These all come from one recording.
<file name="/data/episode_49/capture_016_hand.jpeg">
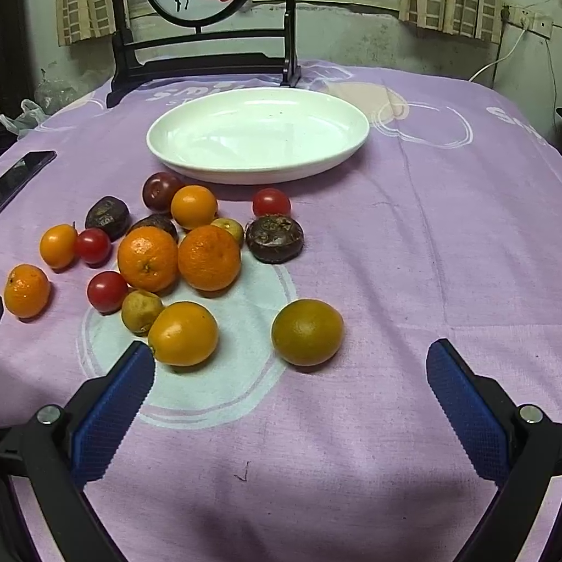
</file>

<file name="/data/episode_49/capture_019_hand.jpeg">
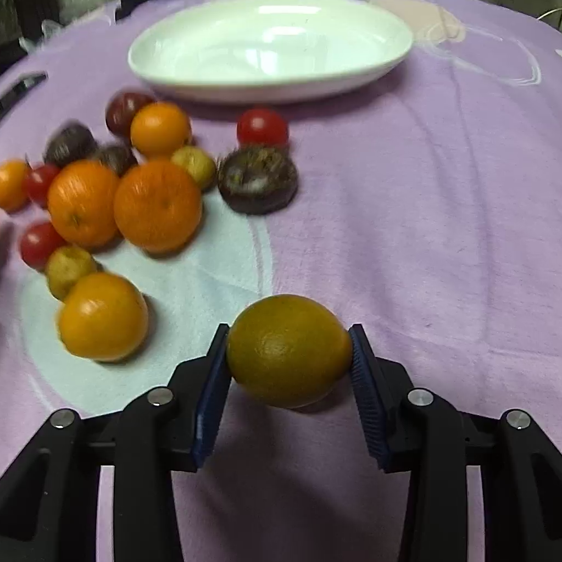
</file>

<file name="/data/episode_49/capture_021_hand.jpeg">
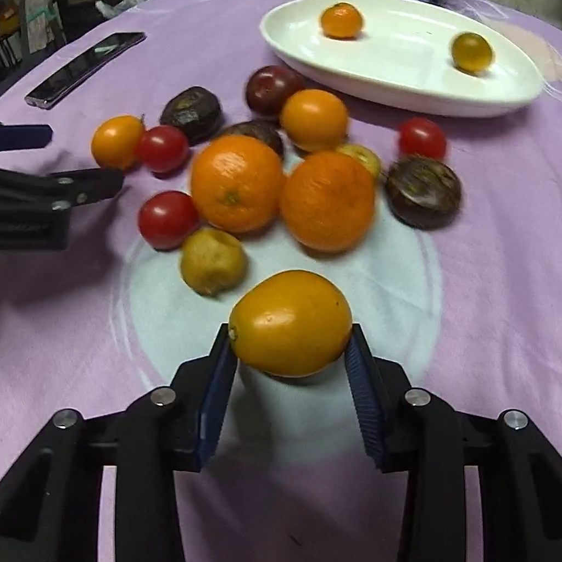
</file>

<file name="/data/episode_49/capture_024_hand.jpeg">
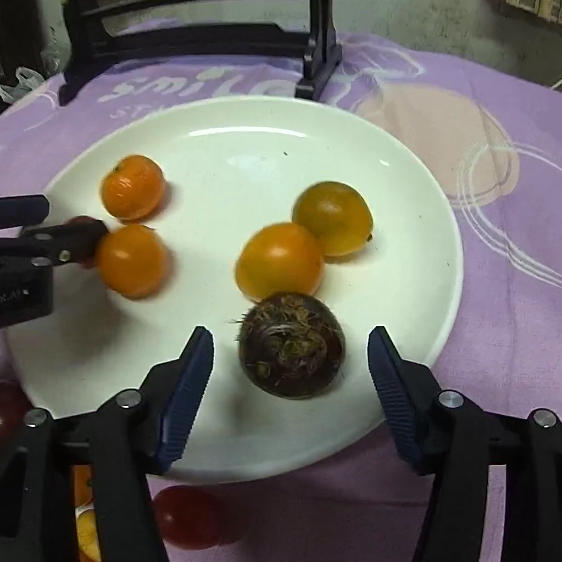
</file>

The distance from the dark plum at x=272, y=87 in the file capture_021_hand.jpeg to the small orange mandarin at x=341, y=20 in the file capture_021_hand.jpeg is 15 cm.
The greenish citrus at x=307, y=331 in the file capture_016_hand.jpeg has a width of 4 cm.
